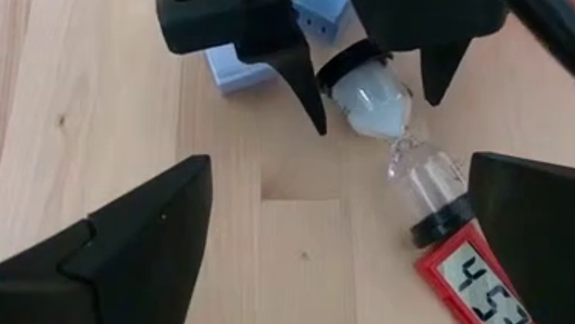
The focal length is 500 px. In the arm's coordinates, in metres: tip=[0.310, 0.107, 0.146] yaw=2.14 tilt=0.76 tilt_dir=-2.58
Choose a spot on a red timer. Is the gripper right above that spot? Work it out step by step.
Red timer: at (461, 270)
Going straight down, the gripper lands at: (318, 251)
Gap right in the image: about 0.071 m
Gap up in the image: about -0.010 m
Image right, in the arm's axes = (cos(yaw), sin(yaw)) = (cos(2.14), sin(2.14)) = (-0.539, 0.842)
Image up, in the arm's axes = (-sin(yaw), cos(yaw)) = (-0.842, -0.539)
Move = gap right * image right + gap up * image up = 0.071 * (-0.539, 0.842) + (-0.010) * (-0.842, -0.539) = (-0.030, 0.065) m
New position = tip + move = (0.310, 0.107) + (-0.030, 0.065) = (0.280, 0.172) m
Length of the move = sqrt((-0.030)^2 + 0.065^2) = 0.072 m
Lined up (within 0.02 m)? 0.072 >= 0.02, so no
